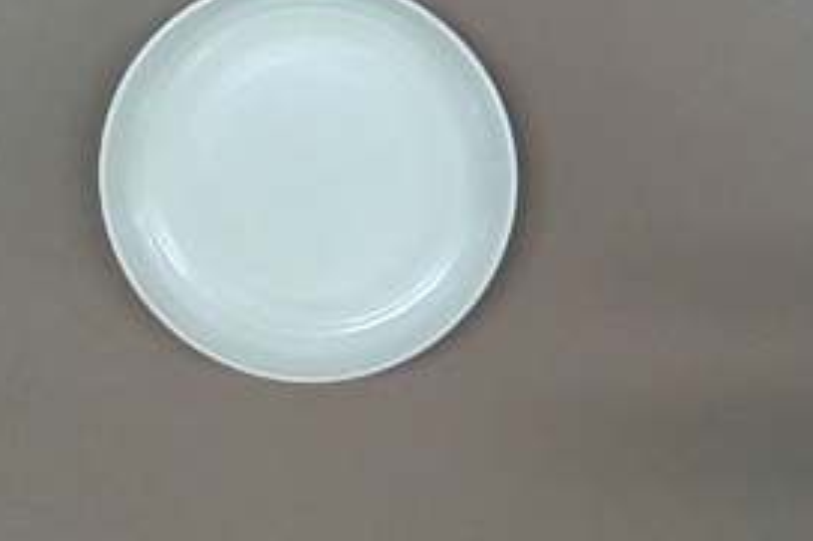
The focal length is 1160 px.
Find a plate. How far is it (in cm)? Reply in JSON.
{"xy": [309, 162], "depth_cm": 56.9}
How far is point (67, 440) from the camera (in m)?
0.605
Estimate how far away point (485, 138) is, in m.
0.555
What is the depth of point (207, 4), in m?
0.534
